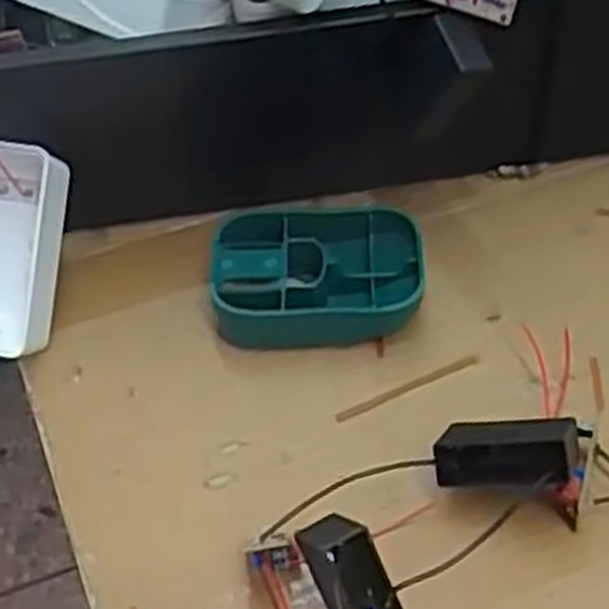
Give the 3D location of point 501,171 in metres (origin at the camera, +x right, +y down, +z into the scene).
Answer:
(0.099, -0.066, 0.510)

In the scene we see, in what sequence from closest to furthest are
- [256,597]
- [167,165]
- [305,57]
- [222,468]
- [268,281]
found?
[256,597] → [222,468] → [268,281] → [305,57] → [167,165]

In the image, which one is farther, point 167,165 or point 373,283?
point 167,165

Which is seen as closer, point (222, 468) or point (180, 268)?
point (222, 468)

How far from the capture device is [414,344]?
437 millimetres

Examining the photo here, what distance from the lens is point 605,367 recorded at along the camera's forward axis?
1.400 ft

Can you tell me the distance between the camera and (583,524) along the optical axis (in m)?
0.368

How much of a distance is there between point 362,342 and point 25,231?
0.531 feet

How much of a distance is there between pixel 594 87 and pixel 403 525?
23.8cm

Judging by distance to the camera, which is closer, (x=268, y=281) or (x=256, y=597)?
(x=256, y=597)

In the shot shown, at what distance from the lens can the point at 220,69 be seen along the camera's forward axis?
53.0cm

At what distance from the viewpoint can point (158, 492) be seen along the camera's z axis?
0.390 m

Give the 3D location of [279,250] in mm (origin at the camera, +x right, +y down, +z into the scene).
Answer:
(-11, -24, 449)

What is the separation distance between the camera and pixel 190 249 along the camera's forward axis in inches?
19.25

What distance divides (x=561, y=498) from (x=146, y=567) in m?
0.155

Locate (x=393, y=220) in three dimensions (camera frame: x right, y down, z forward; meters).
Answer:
(0.041, -0.038, 0.467)

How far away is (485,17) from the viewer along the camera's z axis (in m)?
0.430

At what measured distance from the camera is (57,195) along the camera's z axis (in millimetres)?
439

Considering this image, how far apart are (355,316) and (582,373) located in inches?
3.88

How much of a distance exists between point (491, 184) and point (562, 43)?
3.13 inches

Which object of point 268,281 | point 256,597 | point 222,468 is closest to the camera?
point 256,597

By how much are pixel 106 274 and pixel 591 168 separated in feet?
0.816

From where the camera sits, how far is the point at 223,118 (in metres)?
0.574
